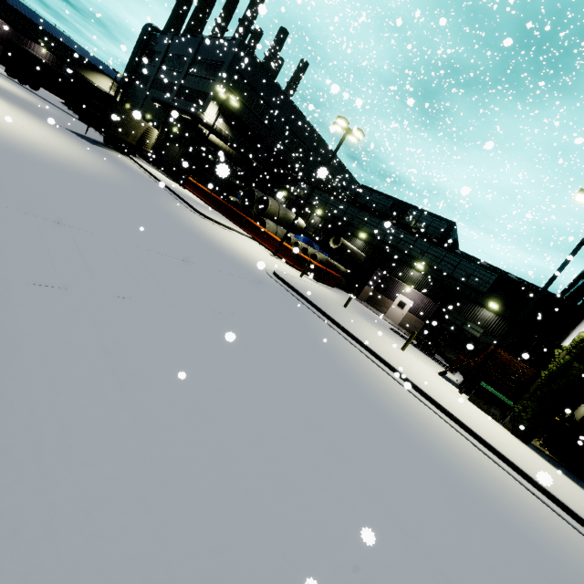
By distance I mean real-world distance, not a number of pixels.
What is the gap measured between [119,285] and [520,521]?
9.49 metres

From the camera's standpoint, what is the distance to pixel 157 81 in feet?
124

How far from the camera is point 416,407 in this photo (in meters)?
9.01

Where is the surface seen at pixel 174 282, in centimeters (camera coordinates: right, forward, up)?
(-289, 720, 24)

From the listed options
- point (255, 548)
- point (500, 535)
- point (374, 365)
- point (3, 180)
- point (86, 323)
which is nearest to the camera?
point (255, 548)

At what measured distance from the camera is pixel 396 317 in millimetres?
26719

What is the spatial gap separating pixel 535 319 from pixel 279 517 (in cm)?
2326

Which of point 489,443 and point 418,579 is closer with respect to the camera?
point 418,579

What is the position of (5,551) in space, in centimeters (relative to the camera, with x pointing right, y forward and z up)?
(-181, 185, -164)

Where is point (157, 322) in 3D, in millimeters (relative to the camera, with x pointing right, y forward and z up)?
(-2373, 5148, -539)

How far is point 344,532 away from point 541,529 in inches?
239

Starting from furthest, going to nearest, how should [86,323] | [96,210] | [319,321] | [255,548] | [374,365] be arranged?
[319,321]
[374,365]
[96,210]
[86,323]
[255,548]

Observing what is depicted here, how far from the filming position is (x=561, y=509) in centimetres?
783

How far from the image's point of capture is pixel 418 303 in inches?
1016

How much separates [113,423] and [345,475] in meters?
3.21

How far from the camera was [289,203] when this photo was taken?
33750mm

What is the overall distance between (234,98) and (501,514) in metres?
33.0

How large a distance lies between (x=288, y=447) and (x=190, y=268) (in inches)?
248

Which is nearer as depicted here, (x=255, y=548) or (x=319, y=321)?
(x=255, y=548)

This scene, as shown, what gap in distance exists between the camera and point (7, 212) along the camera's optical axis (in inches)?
226

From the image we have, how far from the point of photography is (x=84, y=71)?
5581 centimetres

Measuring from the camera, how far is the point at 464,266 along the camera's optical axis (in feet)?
74.1
